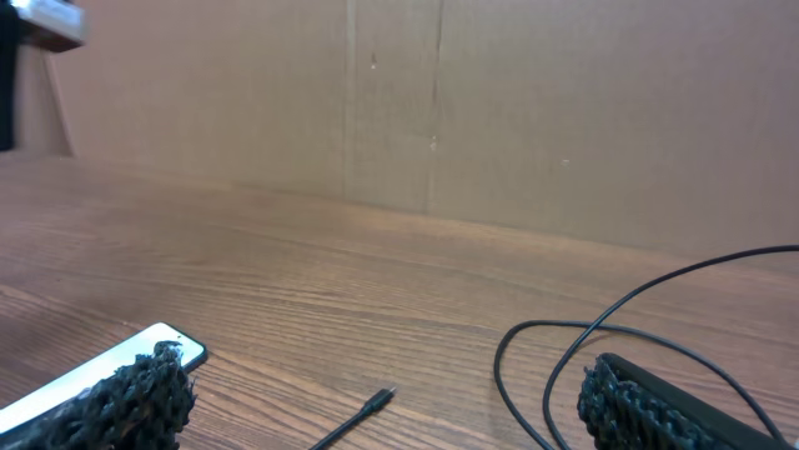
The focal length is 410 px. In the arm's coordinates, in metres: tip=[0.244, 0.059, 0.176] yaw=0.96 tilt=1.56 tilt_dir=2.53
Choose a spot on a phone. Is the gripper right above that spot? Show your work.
Phone: at (98, 369)
Spot straight below the gripper: below the image
Error right in the image: about -0.249 m
Error up in the image: about 0.182 m
Image right, in the arm's axes = (cos(yaw), sin(yaw)) = (cos(0.96), sin(0.96)) = (0.574, 0.819)
Image up, in the arm's axes = (-sin(yaw), cos(yaw)) = (-0.819, 0.574)
Move = error right * image right + error up * image up = -0.249 * (0.574, 0.819) + 0.182 * (-0.819, 0.574) = (-0.292, -0.099) m
Goal = tip + move = (0.244, 0.059) + (-0.292, -0.099) = (-0.048, -0.040) m
Length of the move = sqrt((-0.292)^2 + (-0.099)^2) = 0.308 m
Lined up (within 0.02 m)? 0.308 >= 0.02, so no
